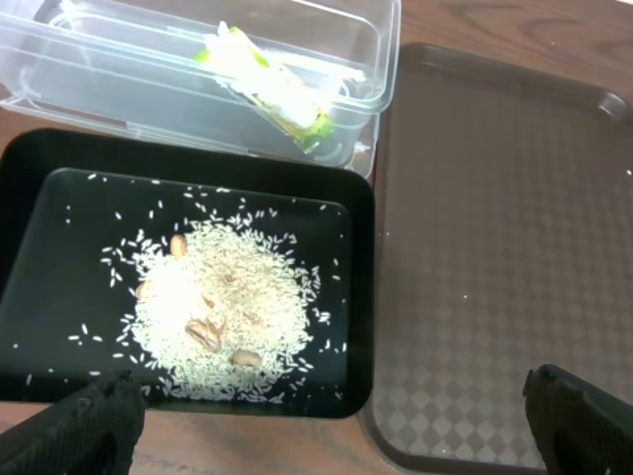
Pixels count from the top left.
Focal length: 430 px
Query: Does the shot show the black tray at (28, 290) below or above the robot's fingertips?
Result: Above
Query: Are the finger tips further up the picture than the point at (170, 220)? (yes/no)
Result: No
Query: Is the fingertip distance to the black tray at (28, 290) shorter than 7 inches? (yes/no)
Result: No
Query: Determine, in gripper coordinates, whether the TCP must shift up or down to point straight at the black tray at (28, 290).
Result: Down
